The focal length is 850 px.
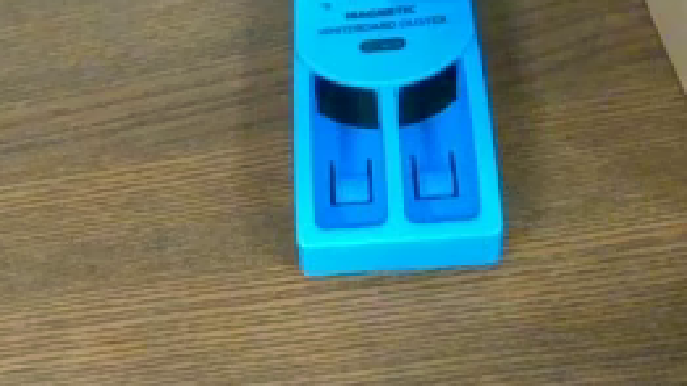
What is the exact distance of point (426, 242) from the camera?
0.720 feet

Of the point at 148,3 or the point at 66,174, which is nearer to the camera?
the point at 66,174

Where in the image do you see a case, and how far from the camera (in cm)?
(389,93), 23.7 cm

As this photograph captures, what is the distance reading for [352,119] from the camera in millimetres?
244

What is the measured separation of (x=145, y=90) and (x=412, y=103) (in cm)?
9.2

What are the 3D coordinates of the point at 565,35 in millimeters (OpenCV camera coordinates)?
(67, -48, 280)

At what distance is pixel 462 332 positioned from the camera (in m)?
0.22

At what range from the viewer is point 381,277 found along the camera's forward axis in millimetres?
233

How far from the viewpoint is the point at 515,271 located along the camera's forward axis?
0.23 metres

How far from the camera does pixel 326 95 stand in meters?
0.24

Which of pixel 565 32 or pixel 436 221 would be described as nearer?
pixel 436 221

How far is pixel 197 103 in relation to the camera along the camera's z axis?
273mm

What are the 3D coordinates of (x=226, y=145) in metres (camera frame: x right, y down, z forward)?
(-0.036, -0.014, 0.263)

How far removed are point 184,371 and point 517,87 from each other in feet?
0.43

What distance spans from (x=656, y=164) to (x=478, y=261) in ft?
0.20

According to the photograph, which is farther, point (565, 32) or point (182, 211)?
point (565, 32)

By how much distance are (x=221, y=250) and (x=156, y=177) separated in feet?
0.12

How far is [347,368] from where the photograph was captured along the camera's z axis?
0.714ft
